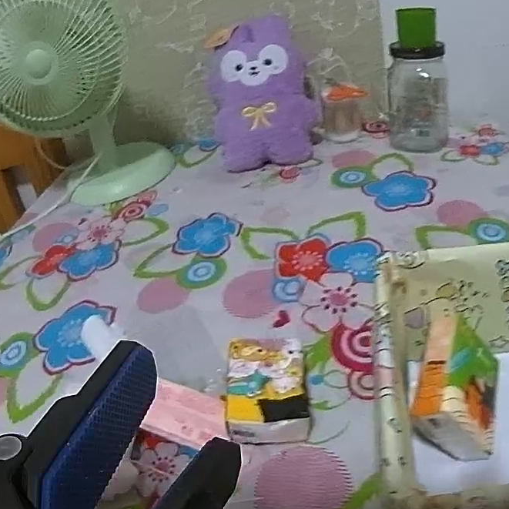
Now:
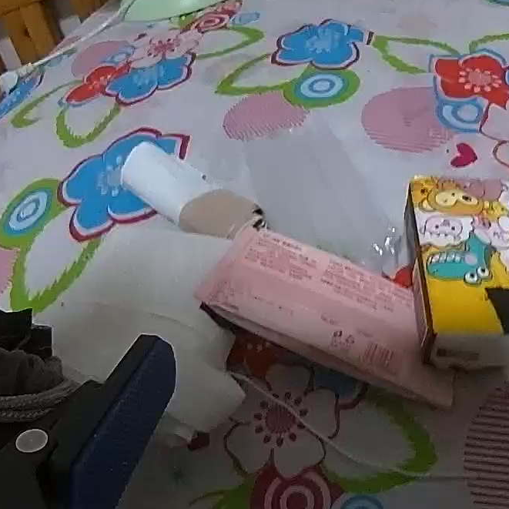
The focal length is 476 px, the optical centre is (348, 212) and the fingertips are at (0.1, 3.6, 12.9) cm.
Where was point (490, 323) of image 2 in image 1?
[257, 417]
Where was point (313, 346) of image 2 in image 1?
[172, 433]
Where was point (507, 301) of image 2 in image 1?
[270, 406]
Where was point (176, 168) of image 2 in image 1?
[108, 330]
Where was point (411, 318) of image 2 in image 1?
[225, 417]
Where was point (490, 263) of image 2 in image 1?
[264, 386]
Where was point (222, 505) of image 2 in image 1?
out of view
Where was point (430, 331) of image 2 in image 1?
[227, 422]
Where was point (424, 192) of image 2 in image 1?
[236, 348]
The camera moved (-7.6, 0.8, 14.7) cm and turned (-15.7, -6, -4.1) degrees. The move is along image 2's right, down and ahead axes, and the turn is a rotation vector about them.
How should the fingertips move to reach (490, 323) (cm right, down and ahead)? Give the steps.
Same point in image 1: (257, 417)
Lens distortion: too large to triangulate
Estimated depth ≈ 14.2 cm
Right of the camera ≈ 4.5 cm
Down from the camera ≈ 3.5 cm
From the fingertips = (right, down, depth) − fingertips = (4.5, 3.5, 14.2) − (0.1, 3.6, 12.9) = (4.4, -0.1, 1.3) cm
Would closing now pinch that exact spot? maybe
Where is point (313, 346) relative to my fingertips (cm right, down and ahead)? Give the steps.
Same point in image 1: (172, 433)
Lens distortion: too large to triangulate
Estimated depth ≈ 15.2 cm
Right of the camera = (x − centre x) × depth / focal length = (313 − 348) × 15.2 / 476 = -1.1 cm
Down from the camera = (y − centre y) × depth / focal length = (346 − 212) × 15.2 / 476 = 4.3 cm
From the fingertips = (right, down, depth) − fingertips = (-1.1, 4.3, 15.2) − (0.1, 3.6, 12.9) = (-1.2, 0.7, 2.3) cm
Would closing now pinch that exact spot? no
